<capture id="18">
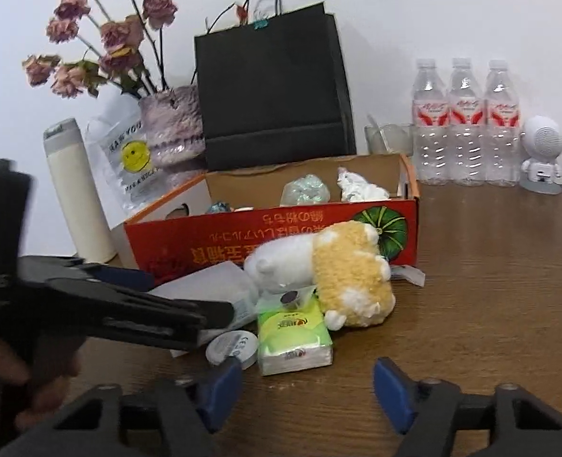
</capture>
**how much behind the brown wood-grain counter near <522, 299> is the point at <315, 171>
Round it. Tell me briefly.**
It's 30 cm farther away.

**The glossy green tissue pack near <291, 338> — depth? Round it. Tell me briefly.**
The depth is 23 cm.

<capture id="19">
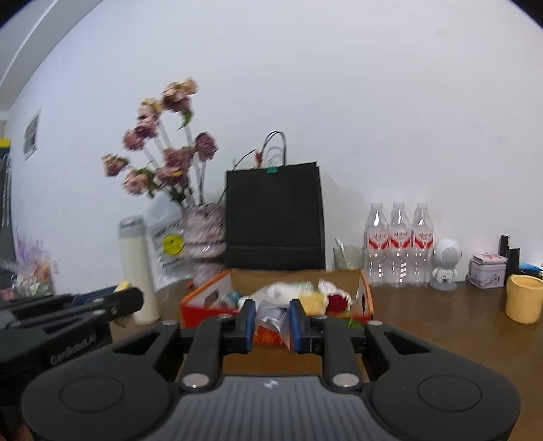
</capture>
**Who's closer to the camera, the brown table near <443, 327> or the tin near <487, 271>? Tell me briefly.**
Should be the brown table.

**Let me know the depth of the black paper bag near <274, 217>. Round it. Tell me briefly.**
The black paper bag near <274, 217> sits about 63 cm away.

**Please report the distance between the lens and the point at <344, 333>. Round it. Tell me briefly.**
8 cm from the camera.

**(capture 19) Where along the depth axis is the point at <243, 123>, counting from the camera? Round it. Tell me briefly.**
That's 74 cm.

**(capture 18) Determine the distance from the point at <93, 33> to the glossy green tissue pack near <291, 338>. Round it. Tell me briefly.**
91 cm or so.

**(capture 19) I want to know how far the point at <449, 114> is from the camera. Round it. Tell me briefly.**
That's 55 cm.

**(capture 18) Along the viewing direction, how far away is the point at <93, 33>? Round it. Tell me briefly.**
Close to 72 cm.

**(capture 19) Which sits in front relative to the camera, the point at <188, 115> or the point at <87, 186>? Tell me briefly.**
The point at <188, 115> is in front.

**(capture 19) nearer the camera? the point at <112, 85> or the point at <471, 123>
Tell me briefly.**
It looks like the point at <471, 123> is nearer.

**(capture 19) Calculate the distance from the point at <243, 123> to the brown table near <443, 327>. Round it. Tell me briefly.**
My estimate is 74 cm.

